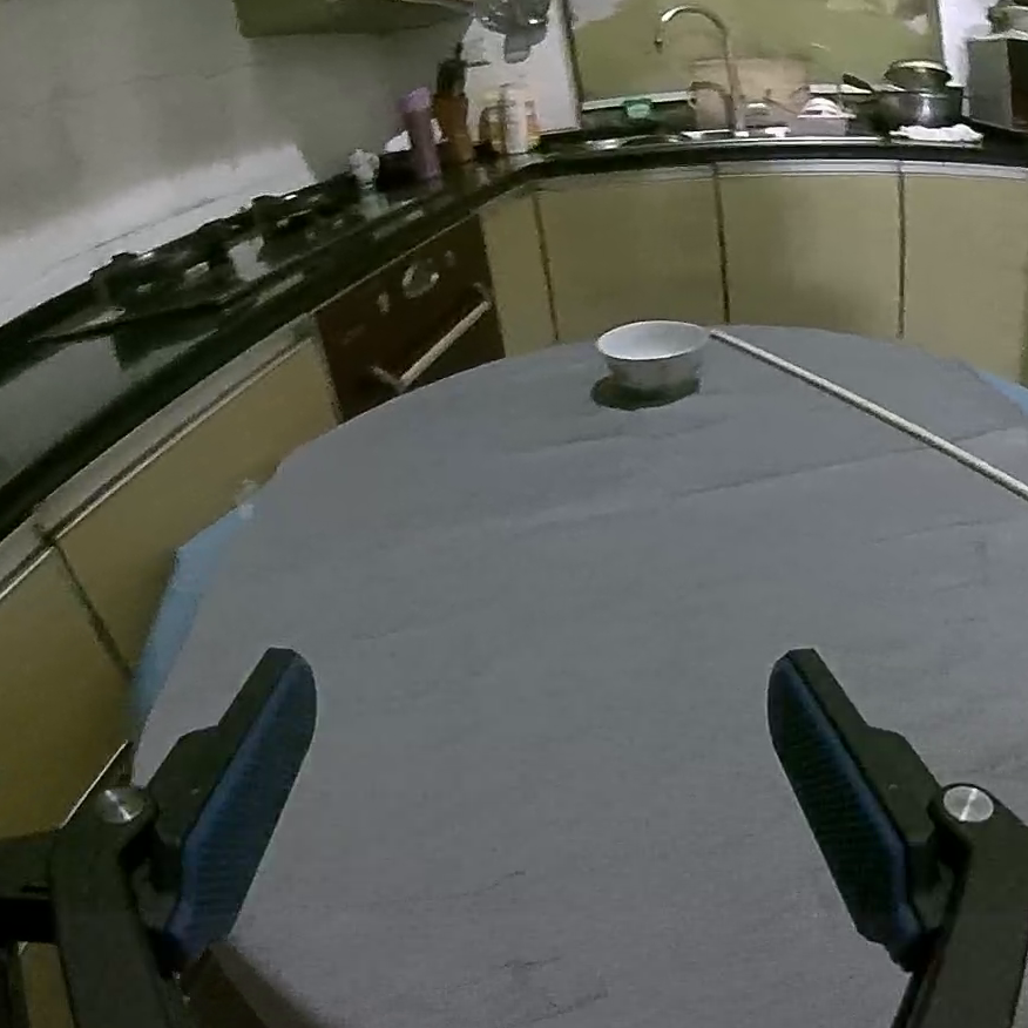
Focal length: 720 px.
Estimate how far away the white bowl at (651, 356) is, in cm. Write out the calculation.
True size ≈ 9.9 cm
Opposite edges: (602, 357), (700, 357)
Size in pixels = 700 - 602 = 98 px
Depth = focal length × true size / size in pixels = 720 × 9.9 / 98 = 72.7 cm
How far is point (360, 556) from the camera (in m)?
0.572
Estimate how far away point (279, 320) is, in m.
0.750
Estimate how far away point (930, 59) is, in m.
1.630
